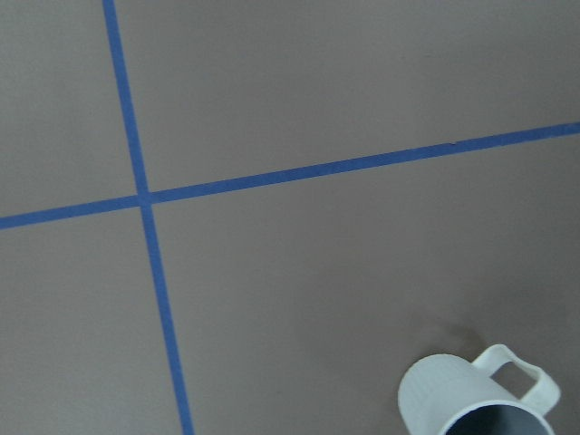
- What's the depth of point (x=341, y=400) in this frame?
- 36.1 centimeters, roughly.
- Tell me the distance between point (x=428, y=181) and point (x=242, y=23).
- They're about 20.4 centimeters apart.
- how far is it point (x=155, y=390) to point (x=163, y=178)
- 18.1 centimeters or so.
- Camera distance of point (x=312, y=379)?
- Maybe 36.1 centimeters.
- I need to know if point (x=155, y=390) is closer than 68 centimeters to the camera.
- yep
